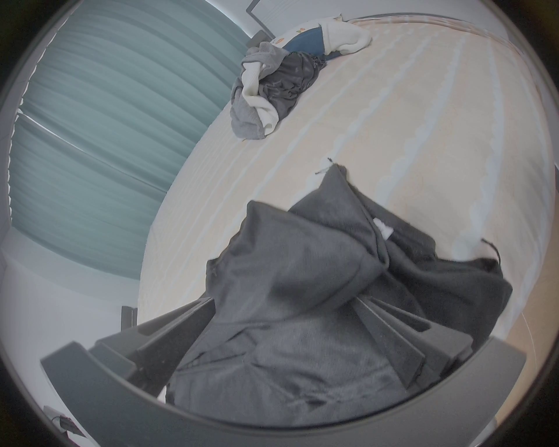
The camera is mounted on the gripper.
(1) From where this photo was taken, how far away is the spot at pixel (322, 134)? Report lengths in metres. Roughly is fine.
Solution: About 0.18 m.
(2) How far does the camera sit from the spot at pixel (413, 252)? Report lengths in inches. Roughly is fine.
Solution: About 3 in.
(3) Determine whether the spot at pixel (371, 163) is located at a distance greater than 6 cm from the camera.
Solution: Yes.
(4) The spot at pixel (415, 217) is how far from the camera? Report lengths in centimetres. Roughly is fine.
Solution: About 9 cm.
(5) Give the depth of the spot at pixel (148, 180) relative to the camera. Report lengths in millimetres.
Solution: About 1181 mm.
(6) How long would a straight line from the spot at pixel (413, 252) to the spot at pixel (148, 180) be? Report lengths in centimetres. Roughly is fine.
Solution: About 184 cm.
